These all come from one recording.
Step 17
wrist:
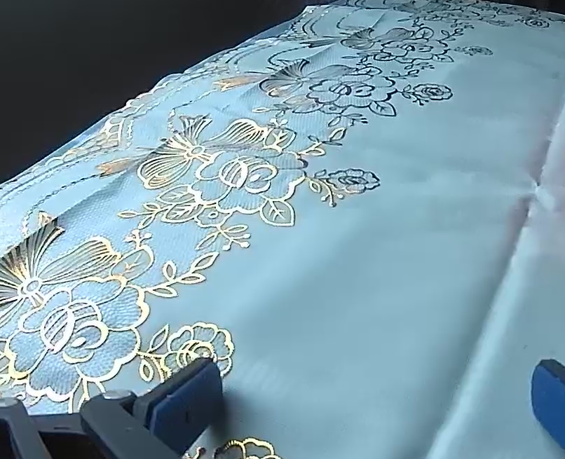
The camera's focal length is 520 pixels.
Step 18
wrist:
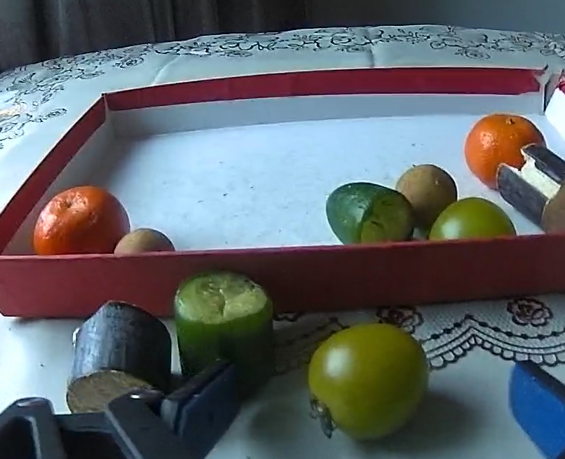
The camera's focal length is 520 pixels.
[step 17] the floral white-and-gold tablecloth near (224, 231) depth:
22.7 cm.
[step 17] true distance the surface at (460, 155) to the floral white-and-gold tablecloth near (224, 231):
12.8 cm.
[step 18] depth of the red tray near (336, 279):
18.6 cm.
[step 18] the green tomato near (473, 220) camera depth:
19.0 cm.
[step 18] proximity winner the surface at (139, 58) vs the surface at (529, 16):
The surface at (139, 58).
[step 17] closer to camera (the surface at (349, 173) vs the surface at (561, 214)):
The surface at (561, 214).
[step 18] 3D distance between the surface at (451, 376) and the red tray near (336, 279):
5.3 cm.
